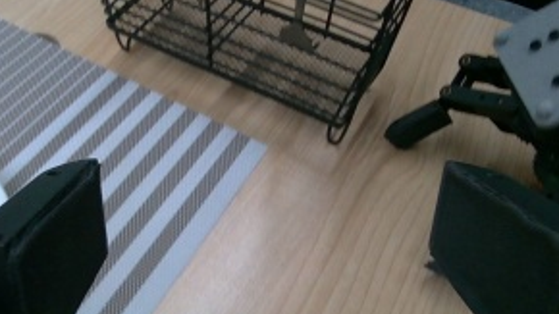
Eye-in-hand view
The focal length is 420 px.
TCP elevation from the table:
0.15 m
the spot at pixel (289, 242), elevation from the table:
0.00 m
